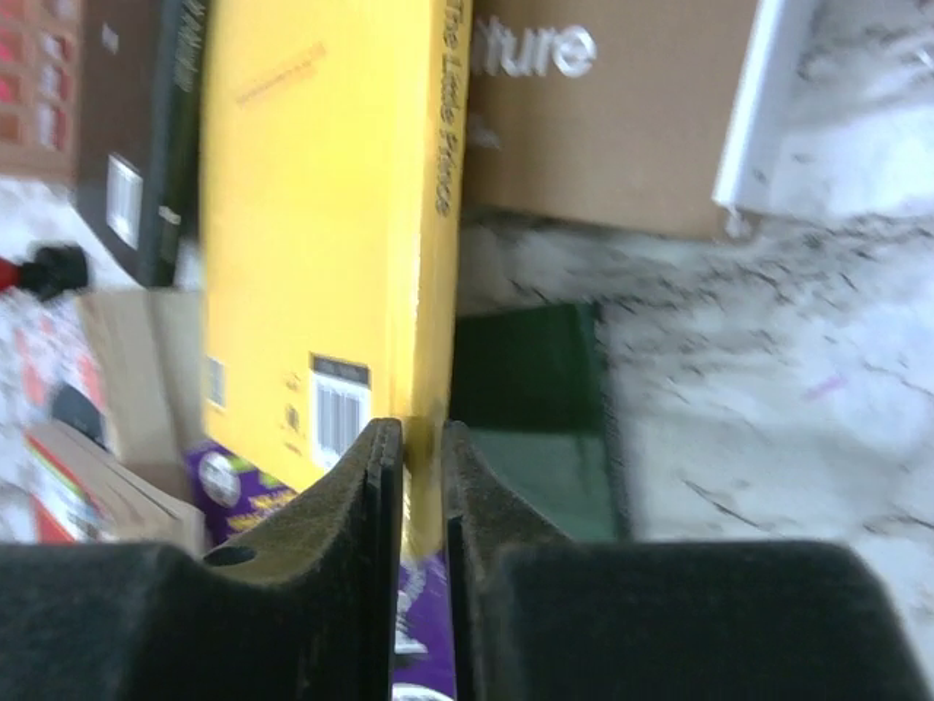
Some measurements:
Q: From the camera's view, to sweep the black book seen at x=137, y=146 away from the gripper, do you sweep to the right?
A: no
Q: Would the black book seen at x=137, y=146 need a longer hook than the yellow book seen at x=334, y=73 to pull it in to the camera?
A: yes
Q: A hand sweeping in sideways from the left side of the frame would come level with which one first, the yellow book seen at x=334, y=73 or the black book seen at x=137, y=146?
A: the black book
